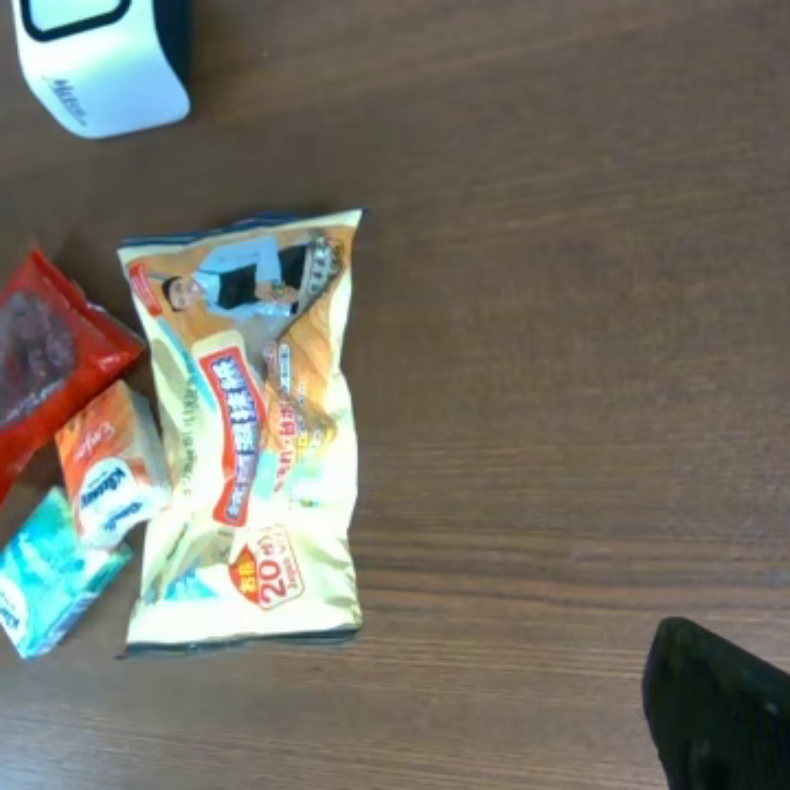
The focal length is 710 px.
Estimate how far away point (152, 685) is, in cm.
36.3
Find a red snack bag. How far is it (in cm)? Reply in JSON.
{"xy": [49, 352], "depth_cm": 39.2}
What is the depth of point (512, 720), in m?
0.302
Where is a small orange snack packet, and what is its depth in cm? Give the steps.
Location: (108, 439)
Edges: (98, 398), (128, 531)
Size in pixels = sqrt((128 - 98)^2 + (531 - 398)^2) = 136 px
Real size: about 7.3 cm
Distance = focal length * real size / size in pixels = 710 * 7.3 / 136 = 38.1 cm
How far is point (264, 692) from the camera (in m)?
0.343
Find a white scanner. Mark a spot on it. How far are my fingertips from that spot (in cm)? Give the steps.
Where the fingertips would meet: pixel (297, 654), depth: about 9.5 cm
White scanner: pixel (102, 47), depth: about 38.7 cm
Forward = object depth - fingertip depth = 38.7 - 9.5 = 29.2 cm
Right of the fingertips: about -10.7 cm
Down from the fingertips: about -22.4 cm
Straight-line distance = sqrt(forward^2 + right^2 + down^2) = sqrt(29.2^2 + (-10.7)^2 + (-22.4)^2) = 38.3 cm
